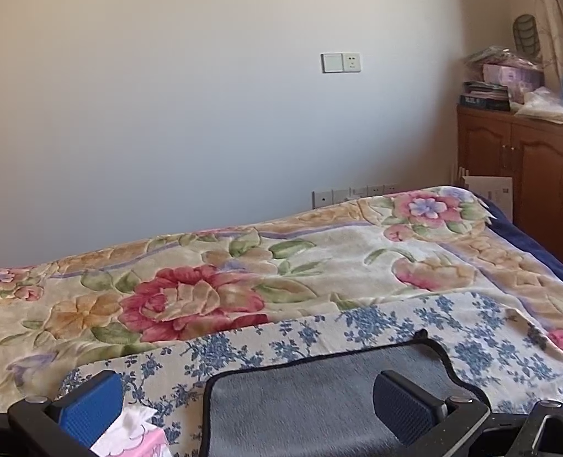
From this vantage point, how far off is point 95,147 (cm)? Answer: It's roughly 151.2 cm from the lens.
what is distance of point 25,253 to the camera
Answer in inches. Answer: Roughly 61.6 in from the viewpoint.
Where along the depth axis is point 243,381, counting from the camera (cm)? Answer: It's about 46.1 cm away.
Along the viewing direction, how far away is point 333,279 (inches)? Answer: It's about 29.4 in away.
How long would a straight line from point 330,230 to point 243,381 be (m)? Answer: They're about 0.527 m apart.
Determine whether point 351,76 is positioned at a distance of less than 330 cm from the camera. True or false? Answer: true
